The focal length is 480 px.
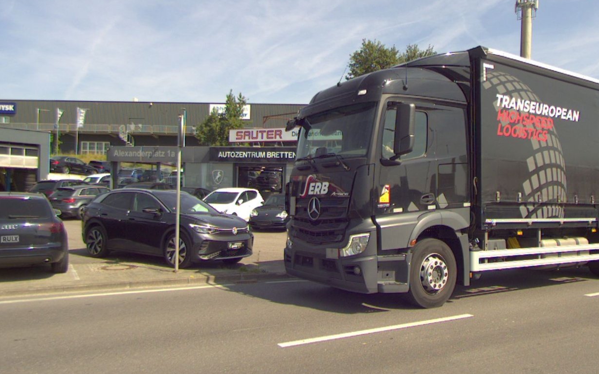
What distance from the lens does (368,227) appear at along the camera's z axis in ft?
24.0

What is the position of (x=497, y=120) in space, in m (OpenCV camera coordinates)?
(3.33, -1.06, 7.98)

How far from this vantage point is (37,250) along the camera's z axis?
27.2 ft

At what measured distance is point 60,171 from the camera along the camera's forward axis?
35.3m

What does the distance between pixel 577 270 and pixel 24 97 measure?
8090 centimetres

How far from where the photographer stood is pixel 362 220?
7.26 metres

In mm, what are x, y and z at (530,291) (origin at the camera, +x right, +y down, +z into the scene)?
(3961, 1723, 8075)

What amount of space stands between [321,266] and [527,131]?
4236 mm

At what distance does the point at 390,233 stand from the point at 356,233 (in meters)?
0.62

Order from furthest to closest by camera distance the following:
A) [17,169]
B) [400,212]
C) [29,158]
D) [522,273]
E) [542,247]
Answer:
[17,169] → [29,158] → [522,273] → [542,247] → [400,212]

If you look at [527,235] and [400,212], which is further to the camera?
[527,235]

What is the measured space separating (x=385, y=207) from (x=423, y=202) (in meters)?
0.60

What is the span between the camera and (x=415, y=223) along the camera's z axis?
7.01m

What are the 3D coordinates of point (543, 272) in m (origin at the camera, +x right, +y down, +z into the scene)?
(5.31, 1.79, 10.26)

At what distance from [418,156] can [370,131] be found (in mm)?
2516

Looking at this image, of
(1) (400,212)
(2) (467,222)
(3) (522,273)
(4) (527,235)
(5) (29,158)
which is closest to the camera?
(1) (400,212)

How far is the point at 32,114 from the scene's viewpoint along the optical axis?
74.0 meters

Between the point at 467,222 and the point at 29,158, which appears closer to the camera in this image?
the point at 467,222

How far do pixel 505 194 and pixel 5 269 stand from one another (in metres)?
9.21

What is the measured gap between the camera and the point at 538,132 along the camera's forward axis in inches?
333

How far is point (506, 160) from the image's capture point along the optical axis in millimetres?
7857

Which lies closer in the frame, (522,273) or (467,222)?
(467,222)

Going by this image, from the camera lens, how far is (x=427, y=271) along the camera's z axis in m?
7.05
